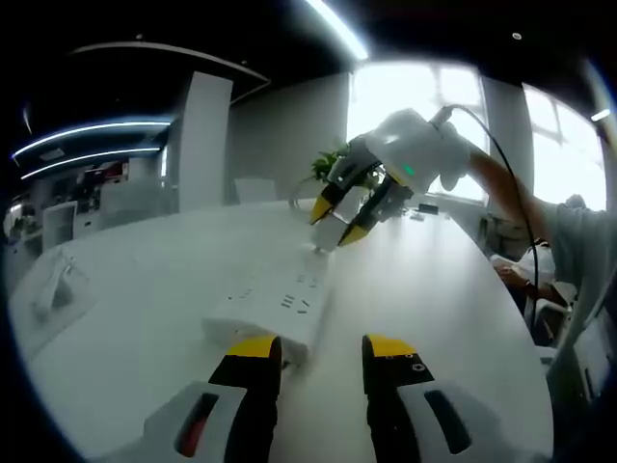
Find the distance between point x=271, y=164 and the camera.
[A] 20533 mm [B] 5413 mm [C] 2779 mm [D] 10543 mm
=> C
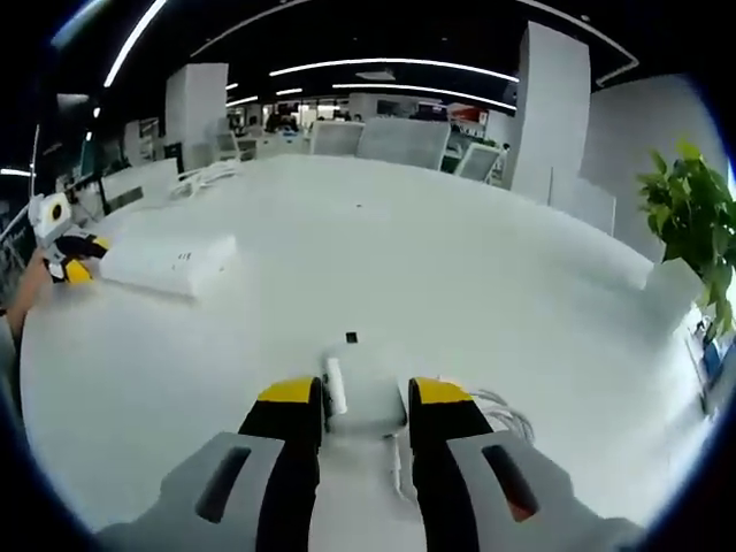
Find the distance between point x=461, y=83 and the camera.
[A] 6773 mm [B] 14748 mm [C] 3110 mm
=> C
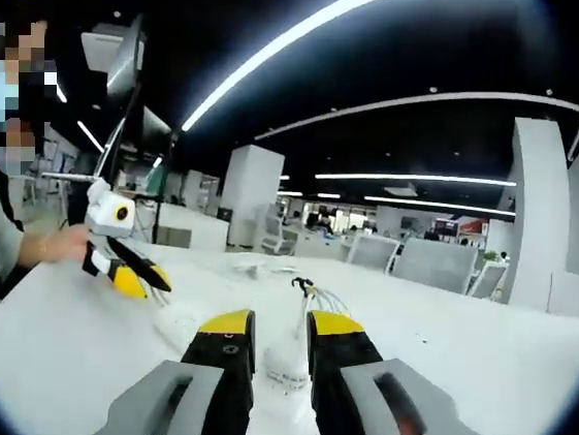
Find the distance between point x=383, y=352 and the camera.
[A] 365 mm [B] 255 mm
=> B
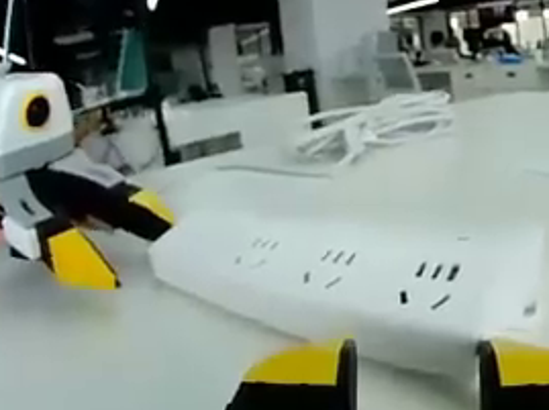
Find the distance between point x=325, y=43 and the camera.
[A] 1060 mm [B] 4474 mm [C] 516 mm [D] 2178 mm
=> B
